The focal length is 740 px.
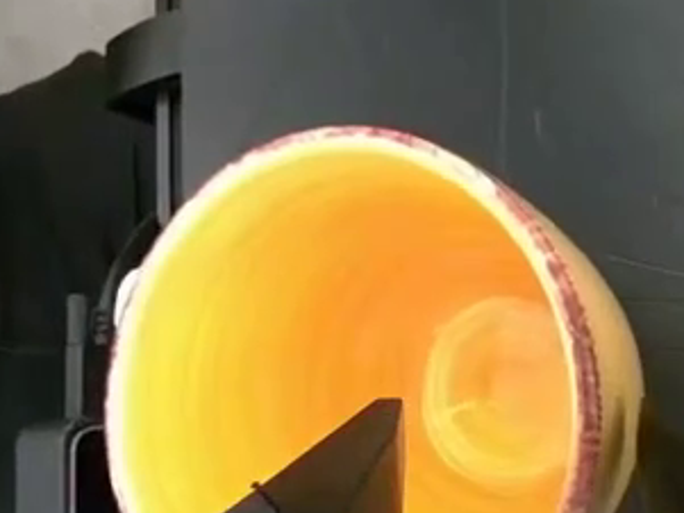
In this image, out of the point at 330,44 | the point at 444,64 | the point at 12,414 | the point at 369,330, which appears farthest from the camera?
the point at 12,414

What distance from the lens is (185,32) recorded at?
11.22 inches

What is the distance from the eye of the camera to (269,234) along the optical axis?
5.48 inches

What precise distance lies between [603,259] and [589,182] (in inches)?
0.87

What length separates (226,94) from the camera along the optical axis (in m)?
0.270

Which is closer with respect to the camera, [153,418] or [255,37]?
[153,418]

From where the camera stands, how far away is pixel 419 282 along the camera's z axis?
0.166 m

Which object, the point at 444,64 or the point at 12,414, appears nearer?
the point at 444,64

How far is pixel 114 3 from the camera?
62.07 inches

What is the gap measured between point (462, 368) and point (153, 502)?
0.264 feet

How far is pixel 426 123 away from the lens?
0.739 ft

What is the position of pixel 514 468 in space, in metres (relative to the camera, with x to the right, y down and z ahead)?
(0.041, 0.050, 0.166)

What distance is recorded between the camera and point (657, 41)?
19.0cm

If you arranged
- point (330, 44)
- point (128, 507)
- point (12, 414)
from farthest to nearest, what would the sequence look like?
1. point (12, 414)
2. point (330, 44)
3. point (128, 507)

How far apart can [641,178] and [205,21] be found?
171mm

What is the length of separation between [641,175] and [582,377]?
4.53 inches

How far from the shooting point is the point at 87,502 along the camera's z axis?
0.713 ft

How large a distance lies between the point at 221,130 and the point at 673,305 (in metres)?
0.165

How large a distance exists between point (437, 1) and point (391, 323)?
114 mm

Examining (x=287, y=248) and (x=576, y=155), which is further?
(x=576, y=155)

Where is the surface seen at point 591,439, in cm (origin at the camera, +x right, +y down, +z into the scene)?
(3.2, 2.3, 8.9)

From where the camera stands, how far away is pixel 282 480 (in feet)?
0.252

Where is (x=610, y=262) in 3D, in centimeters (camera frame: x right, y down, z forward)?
(7.2, 0.1, 18.9)
